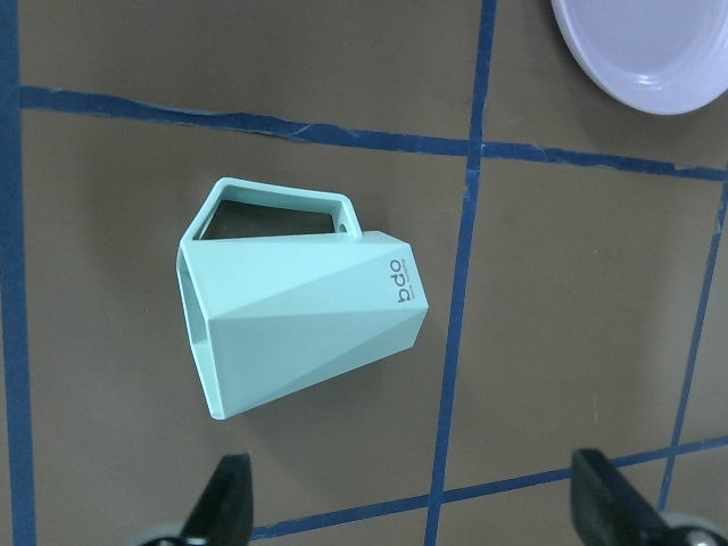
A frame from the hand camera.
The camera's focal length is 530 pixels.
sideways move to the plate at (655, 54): right by 182 mm
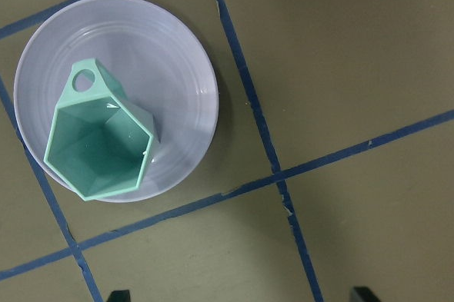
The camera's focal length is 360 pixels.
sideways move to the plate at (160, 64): left by 65 mm
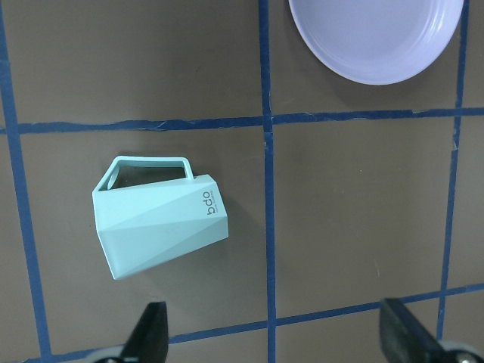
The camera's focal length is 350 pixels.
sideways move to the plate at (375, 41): right by 128 mm
